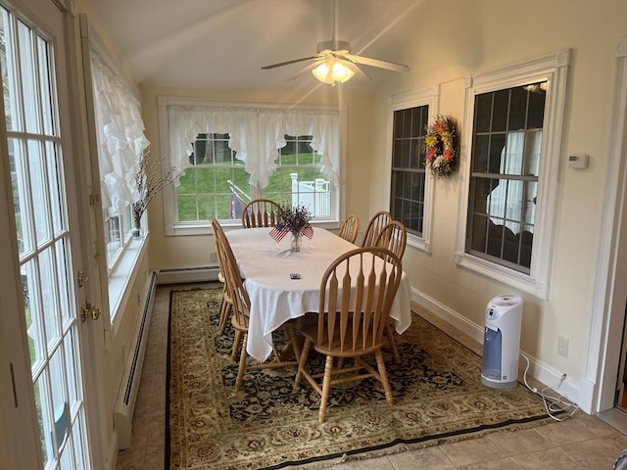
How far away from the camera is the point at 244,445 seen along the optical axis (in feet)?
7.61

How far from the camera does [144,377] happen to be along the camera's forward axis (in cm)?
303

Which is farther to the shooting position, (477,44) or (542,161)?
(477,44)

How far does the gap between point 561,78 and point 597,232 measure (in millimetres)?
959

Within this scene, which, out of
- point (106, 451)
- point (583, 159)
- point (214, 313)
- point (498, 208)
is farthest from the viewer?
point (214, 313)

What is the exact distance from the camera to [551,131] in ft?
9.36

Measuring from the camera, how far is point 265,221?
4.77 meters

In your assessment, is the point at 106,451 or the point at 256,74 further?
the point at 256,74

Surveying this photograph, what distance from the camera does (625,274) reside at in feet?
8.32

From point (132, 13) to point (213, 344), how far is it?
8.07 feet

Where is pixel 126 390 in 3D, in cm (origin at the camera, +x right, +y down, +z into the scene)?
(-106, 88, 256)

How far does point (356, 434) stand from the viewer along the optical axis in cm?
242

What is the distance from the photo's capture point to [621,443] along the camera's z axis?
2.38 metres

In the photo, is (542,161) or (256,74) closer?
(542,161)

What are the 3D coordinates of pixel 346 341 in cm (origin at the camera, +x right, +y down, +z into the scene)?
(19, 62, 262)

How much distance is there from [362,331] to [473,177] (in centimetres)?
180

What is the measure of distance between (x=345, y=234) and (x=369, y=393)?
6.02 ft

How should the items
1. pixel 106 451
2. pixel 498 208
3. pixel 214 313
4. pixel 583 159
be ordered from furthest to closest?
pixel 214 313, pixel 498 208, pixel 583 159, pixel 106 451

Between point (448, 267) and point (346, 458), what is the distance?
2.25 metres

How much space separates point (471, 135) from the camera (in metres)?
3.66

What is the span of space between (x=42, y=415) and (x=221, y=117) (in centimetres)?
415

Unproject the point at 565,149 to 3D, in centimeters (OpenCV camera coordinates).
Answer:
(155, -53, 277)

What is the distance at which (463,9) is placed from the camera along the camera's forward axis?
3658 millimetres
